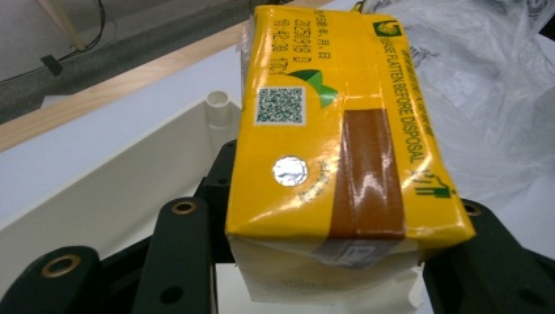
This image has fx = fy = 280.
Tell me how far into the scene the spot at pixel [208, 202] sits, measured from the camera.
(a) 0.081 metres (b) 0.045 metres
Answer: (a) 0.081 metres
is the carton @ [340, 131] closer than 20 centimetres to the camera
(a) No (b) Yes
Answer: (b) Yes
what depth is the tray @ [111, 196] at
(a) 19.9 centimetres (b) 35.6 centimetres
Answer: (a) 19.9 centimetres
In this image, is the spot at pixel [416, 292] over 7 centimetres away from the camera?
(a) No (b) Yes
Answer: (b) Yes
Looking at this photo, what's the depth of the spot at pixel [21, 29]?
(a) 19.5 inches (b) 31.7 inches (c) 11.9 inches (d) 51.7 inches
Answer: (d) 51.7 inches
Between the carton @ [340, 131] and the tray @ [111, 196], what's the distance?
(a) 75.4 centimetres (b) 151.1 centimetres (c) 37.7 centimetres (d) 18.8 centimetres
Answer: (d) 18.8 centimetres
